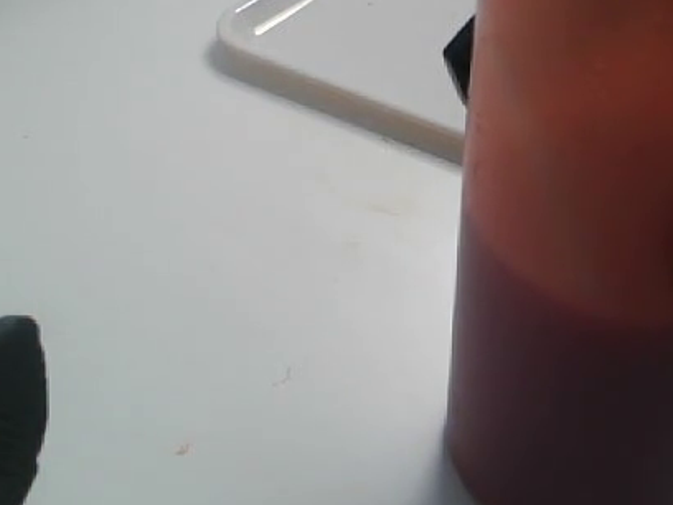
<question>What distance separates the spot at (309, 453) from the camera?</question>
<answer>228 millimetres</answer>
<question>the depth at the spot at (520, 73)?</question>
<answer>138 millimetres</answer>
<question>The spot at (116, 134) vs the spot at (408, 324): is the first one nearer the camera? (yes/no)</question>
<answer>no</answer>
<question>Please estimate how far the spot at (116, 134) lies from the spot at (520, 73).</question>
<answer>234 millimetres</answer>
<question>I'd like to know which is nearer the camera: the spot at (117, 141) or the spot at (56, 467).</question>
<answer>the spot at (56, 467)</answer>
